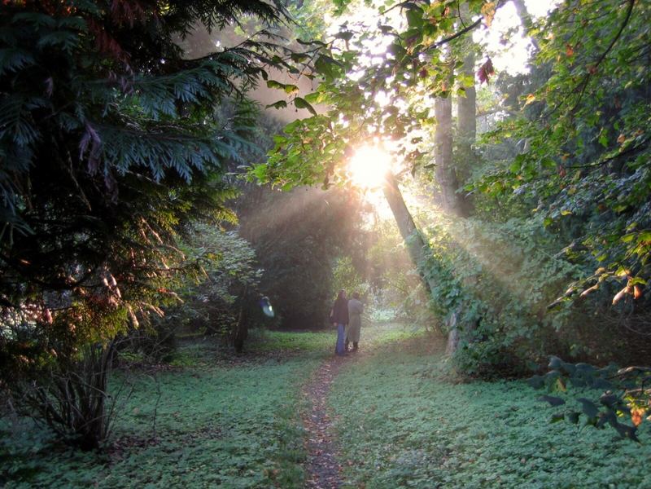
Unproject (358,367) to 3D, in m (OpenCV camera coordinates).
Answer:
(0.88, 3.27, 12.42)

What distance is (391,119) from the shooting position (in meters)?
4.14

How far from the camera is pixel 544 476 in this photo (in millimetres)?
4406

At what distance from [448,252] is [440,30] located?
575 cm

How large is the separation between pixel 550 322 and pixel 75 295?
23.2 ft

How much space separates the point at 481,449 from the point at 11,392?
501 centimetres

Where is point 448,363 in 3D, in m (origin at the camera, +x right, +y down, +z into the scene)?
(2.63, 2.52, 9.91)

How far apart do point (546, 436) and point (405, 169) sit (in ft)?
11.3

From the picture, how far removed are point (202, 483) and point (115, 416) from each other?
196 cm

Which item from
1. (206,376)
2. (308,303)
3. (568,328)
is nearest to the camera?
(568,328)

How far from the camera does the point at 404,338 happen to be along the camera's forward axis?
1691cm

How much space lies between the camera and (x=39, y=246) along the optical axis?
12.1 ft

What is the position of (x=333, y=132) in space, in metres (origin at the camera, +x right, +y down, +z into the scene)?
(0.07, -0.98, 4.06)

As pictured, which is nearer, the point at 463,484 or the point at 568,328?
the point at 463,484

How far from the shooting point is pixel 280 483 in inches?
195

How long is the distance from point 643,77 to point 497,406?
15.8ft

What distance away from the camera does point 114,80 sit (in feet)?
9.43

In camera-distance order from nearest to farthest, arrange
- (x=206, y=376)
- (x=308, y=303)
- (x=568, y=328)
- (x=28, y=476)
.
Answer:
1. (x=28, y=476)
2. (x=568, y=328)
3. (x=206, y=376)
4. (x=308, y=303)

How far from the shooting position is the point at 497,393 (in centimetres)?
775

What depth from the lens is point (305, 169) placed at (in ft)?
13.8

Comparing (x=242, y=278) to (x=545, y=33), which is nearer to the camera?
(x=545, y=33)

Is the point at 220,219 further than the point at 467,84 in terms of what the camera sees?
Yes

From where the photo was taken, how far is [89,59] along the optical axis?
3002mm
